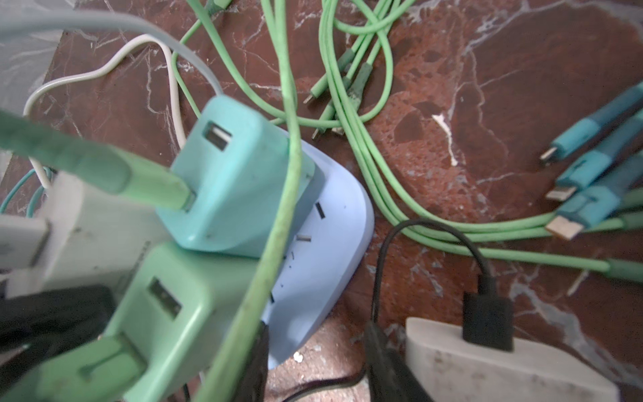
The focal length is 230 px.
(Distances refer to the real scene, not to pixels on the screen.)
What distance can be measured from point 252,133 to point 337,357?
111 millimetres

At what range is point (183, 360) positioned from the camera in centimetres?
6.2

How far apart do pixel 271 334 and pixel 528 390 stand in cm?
8.8

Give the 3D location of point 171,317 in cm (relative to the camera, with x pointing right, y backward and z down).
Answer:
(-3.8, -6.1, 2.9)

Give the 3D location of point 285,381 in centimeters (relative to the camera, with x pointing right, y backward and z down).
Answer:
(-1.5, -12.5, 9.2)

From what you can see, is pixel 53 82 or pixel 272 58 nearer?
pixel 272 58

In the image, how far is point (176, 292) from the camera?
6.1 centimetres

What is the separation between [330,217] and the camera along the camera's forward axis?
97 mm

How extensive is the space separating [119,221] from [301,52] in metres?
0.143

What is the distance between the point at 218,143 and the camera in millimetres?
64

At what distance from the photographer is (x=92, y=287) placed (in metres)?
0.068

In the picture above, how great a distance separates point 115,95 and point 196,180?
26.7 centimetres

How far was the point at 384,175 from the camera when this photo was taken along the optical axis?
12.2 centimetres

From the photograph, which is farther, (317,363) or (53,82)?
(53,82)

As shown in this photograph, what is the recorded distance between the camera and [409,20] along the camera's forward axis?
13.0cm

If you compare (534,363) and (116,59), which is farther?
(116,59)

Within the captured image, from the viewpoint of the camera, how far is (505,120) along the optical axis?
0.105 meters

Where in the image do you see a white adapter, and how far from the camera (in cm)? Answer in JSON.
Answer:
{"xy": [504, 369], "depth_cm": 7.1}
